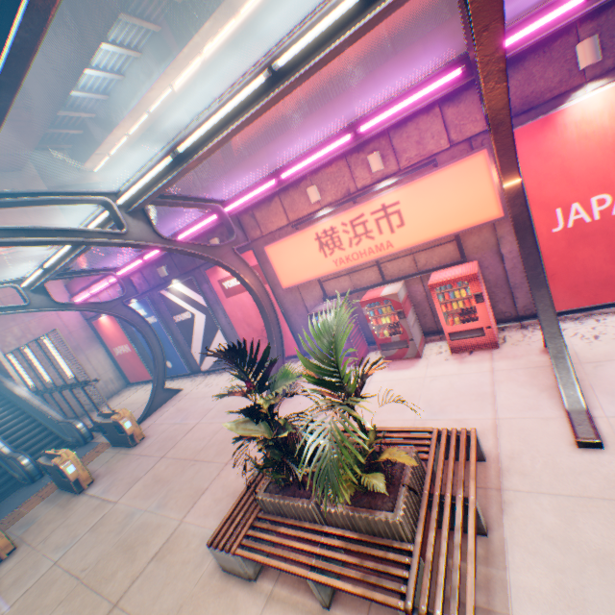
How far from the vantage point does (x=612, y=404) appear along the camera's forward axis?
16.3ft

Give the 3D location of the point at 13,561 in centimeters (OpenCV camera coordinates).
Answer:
(-736, 637, 771)

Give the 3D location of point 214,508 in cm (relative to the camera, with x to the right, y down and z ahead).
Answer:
(-196, 426, 650)

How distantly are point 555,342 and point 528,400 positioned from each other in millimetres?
1190

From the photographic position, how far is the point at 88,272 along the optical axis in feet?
41.1

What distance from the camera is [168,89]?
16.2 meters

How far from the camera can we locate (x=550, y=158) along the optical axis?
6387mm

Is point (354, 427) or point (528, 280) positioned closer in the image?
point (354, 427)

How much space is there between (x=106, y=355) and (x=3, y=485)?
26.3ft

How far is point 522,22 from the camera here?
5.22 metres

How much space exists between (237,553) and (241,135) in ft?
35.4

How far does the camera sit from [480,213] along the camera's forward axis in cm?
721

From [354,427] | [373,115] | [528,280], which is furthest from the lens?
[373,115]

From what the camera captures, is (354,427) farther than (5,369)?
No

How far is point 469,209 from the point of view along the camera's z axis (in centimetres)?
728

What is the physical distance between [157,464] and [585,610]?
9.64m

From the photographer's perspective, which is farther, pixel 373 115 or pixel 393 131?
pixel 393 131

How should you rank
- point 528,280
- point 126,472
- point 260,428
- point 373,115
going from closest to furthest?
point 260,428 < point 528,280 < point 373,115 < point 126,472

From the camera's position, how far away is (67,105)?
16.5m

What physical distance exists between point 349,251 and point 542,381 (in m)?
5.48

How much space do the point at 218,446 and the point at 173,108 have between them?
23.0 m

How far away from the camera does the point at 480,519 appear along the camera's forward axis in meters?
3.94

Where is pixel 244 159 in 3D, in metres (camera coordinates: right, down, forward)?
(-2.06, -4.87, 10.09)
